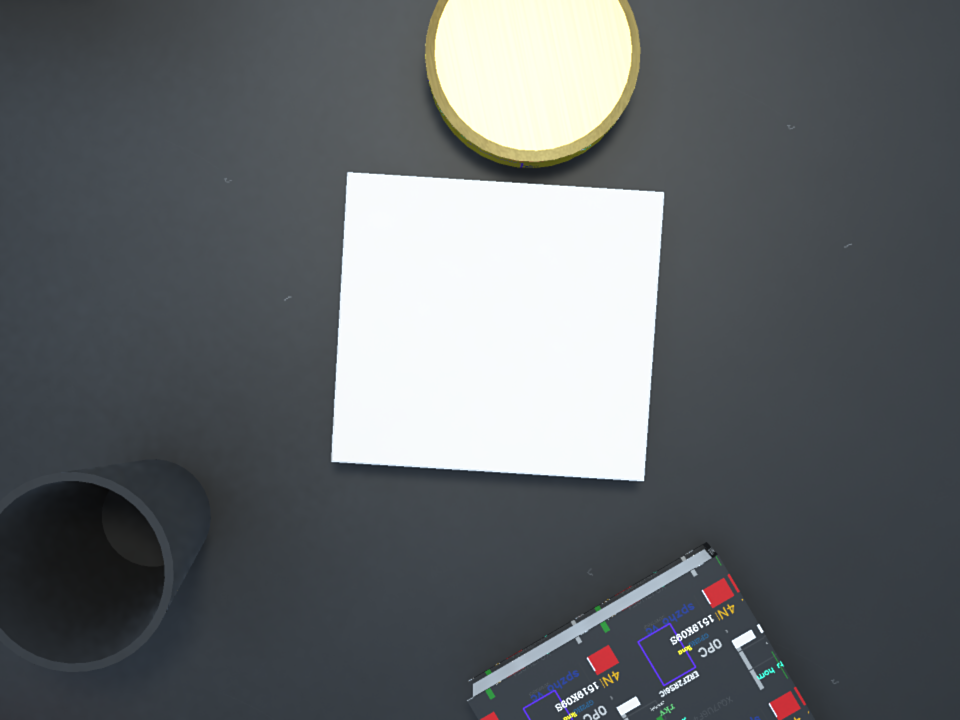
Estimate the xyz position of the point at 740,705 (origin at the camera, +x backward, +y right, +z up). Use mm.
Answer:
(-517, 107, -142)

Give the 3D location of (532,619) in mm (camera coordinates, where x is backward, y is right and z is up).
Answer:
(-542, 23, -112)

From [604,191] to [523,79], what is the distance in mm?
54

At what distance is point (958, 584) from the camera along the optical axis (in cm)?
54.1

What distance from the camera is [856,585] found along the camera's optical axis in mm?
541

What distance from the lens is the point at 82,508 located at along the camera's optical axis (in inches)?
20.18

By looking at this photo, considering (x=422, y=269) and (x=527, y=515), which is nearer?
(x=422, y=269)

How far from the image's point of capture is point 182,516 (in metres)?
0.47

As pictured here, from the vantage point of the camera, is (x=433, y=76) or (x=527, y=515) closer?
(x=433, y=76)

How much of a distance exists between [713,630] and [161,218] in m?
0.29

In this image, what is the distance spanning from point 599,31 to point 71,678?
1.150ft

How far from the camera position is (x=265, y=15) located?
0.53 metres

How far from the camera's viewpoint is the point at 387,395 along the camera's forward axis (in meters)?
0.51

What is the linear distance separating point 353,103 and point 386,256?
7.3 centimetres

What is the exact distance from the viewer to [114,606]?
0.49m

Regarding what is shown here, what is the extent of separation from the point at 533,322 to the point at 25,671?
26.6 centimetres

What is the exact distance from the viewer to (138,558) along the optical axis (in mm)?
537

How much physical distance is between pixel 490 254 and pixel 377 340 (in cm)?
5.7

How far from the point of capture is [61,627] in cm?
45.9

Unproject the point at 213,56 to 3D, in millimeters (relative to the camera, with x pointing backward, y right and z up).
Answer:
(-529, -112, 127)

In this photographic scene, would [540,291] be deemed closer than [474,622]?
Yes
